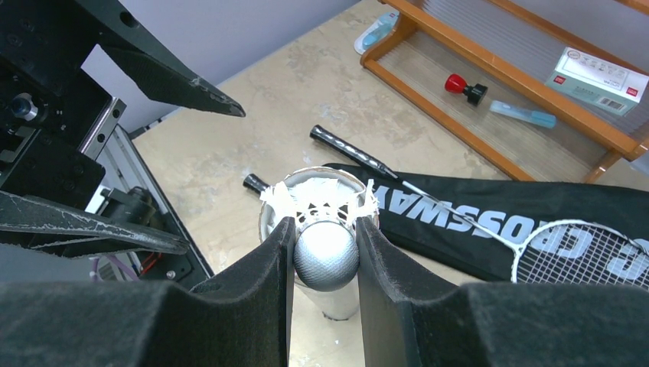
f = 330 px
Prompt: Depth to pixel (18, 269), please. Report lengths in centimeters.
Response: 58.8cm

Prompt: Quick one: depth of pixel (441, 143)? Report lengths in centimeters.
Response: 64.7cm

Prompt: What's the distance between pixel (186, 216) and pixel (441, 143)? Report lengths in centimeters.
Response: 50.7cm

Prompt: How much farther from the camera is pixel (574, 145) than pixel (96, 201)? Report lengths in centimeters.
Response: 15.7cm

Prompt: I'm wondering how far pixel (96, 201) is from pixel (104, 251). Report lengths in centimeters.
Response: 32.5cm

